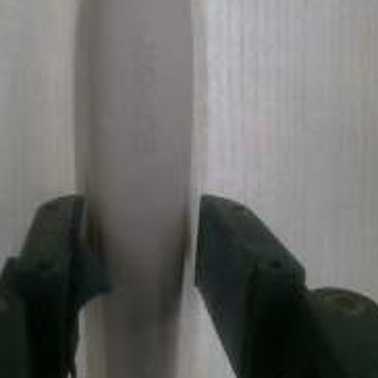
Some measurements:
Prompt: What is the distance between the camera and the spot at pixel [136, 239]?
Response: 9.0 centimetres

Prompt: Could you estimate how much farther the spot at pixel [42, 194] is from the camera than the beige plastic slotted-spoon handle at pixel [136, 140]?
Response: 2.7 centimetres

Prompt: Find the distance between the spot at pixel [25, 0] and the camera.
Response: 10.6 centimetres

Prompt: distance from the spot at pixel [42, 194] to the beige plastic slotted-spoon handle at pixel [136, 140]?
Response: 4.0 centimetres

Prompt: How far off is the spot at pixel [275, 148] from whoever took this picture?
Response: 12.7 centimetres

